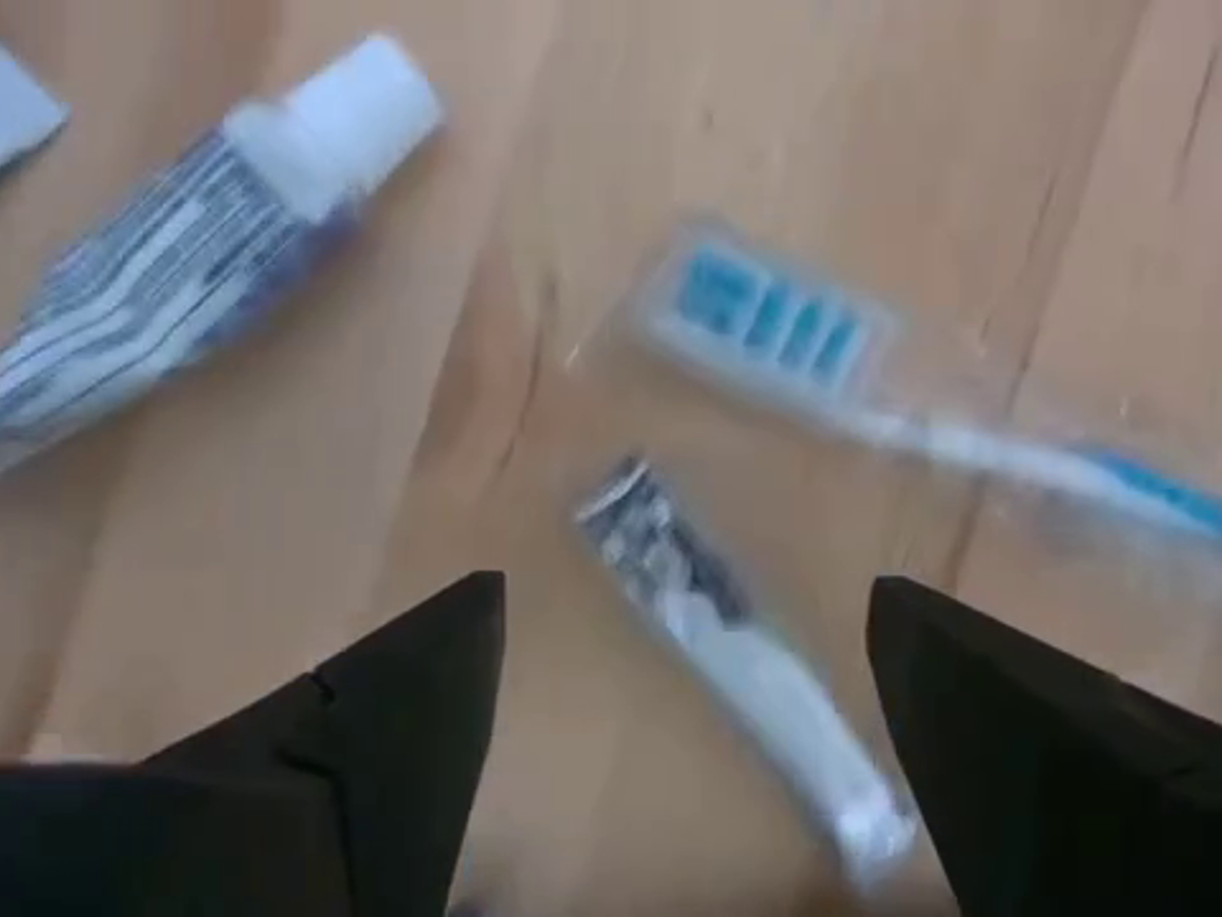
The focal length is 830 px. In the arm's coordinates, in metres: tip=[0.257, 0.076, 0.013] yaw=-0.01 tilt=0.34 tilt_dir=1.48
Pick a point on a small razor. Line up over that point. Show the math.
Small razor: pixel (724, 645)
Spot straight below the gripper: (692, 586)
Gap right in the picture ≈ 0.005 m
Gap up in the picture ≈ -0.009 m
Picture right, in the arm's axes = (cos(yaw), sin(yaw)) = (cos(-0.01), sin(-0.01)) = (1.000, -0.010)
Picture up, in the arm's axes = (-sin(yaw), cos(yaw)) = (0.010, 1.000)
Move = gap right · picture right + gap up · picture up = 0.005 · (1.000, -0.010) + (-0.009) · (0.010, 1.000) = (0.005, -0.009) m
Goal = tip + move = (0.257, 0.076) + (0.005, -0.009) = (0.262, 0.067) m
Distance to move = √(0.005² + (-0.009)²) = 0.010 m
Lined up to begin with (within 0.02 m)? 0.010 < 0.02, so yes
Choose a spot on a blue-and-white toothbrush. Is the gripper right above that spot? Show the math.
Blue-and-white toothbrush: pixel (1014, 447)
Spot straight below the gripper: (692, 586)
Gap right in the picture ≈ 0.055 m
Gap up in the picture ≈ 0.021 m
Picture right, in the arm's axes = (cos(yaw), sin(yaw)) = (cos(-0.01), sin(-0.01)) = (1.000, -0.010)
Picture up, in the arm's axes = (-sin(yaw), cos(yaw)) = (0.010, 1.000)
Move = gap right · picture right + gap up · picture up = 0.055 · (1.000, -0.010) + 0.021 · (0.010, 1.000) = (0.055, 0.020) m
Goal = tip + move = (0.257, 0.076) + (0.055, 0.020) = (0.312, 0.096) m
Distance to move = √(0.055² + 0.020²) = 0.059 m
Lined up (within 0.02 m)? 0.059 ≥ 0.02, so no
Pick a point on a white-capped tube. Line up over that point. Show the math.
White-capped tube: pixel (174, 243)
Spot straight below the gripper: (692, 586)
Gap right in the picture ≈ -0.071 m
Gap up in the picture ≈ 0.048 m
Picture right, in the arm's axes = (cos(yaw), sin(yaw)) = (cos(-0.01), sin(-0.01)) = (1.000, -0.010)
Picture up, in the arm's axes = (-sin(yaw), cos(yaw)) = (0.010, 1.000)
Move = gap right · picture right + gap up · picture up = -0.071 · (1.000, -0.010) + 0.048 · (0.010, 1.000) = (-0.071, 0.049) m
Goal = tip + move = (0.257, 0.076) + (-0.071, 0.049) = (0.186, 0.125) m
Distance to move = √((-0.071)² + 0.049²) = 0.086 m
Lined up to begin with (within 0.02 m)? 0.086 ≥ 0.02, so no
